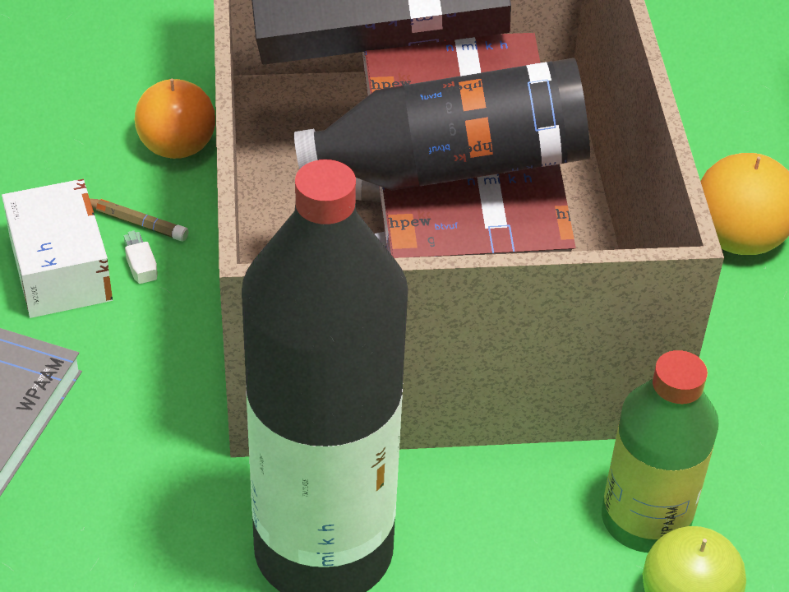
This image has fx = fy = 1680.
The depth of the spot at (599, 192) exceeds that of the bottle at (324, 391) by 0.40 metres.
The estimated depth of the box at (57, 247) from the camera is 1.17 metres.
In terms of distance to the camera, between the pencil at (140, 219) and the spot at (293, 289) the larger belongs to the pencil at (140, 219).
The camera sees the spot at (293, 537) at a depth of 0.98 metres.
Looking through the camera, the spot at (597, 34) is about 1.29 metres away.
